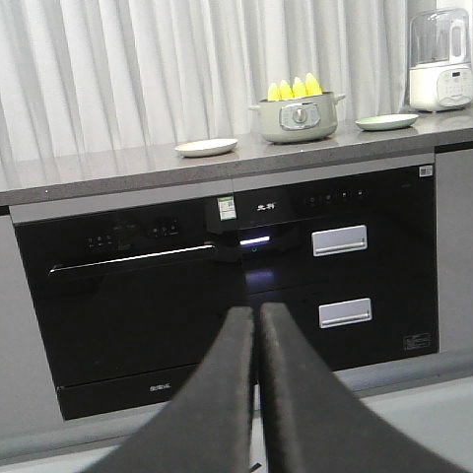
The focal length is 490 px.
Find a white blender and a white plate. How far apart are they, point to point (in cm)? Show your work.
White blender: pixel (439, 73), depth ≈ 177.1 cm
White plate: pixel (221, 145), depth ≈ 144.7 cm
Difference across the image ≈ 82.5 cm
Depth difference = 177.1 - 144.7 = 32.4 cm
Straight-line distance = sqrt(difference across the image^2 + depth difference^2) = sqrt(82.5^2 + 32.4^2) = 88.6 cm
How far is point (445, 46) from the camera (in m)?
1.839
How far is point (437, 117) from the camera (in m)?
1.704
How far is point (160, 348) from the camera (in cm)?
145.3
